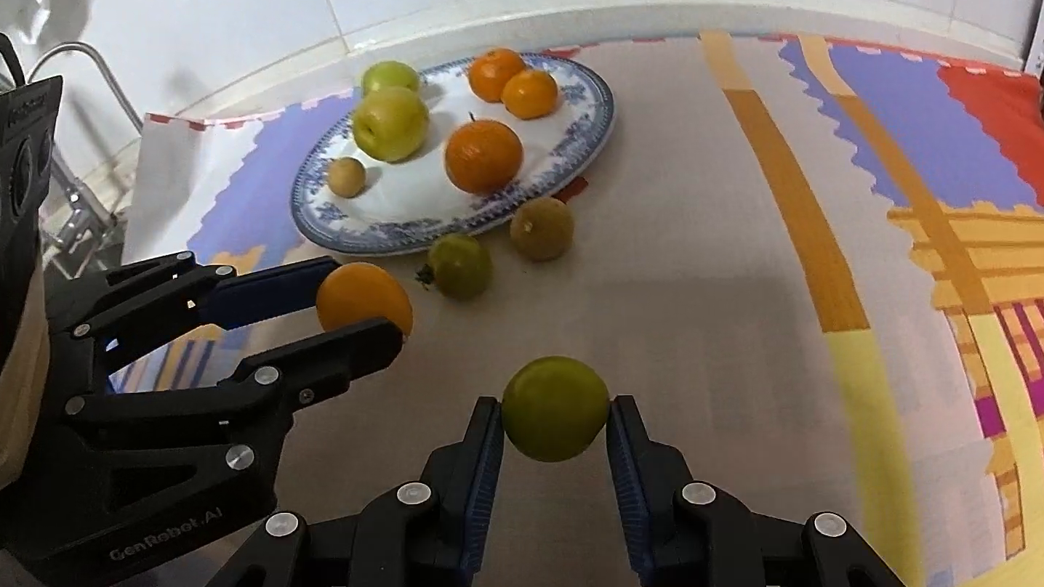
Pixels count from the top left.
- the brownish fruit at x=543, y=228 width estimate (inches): 1.1
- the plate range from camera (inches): 9.6
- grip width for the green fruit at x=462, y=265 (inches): 1.2
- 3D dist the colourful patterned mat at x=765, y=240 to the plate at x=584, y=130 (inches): 4.6
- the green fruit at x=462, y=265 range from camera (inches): 7.2
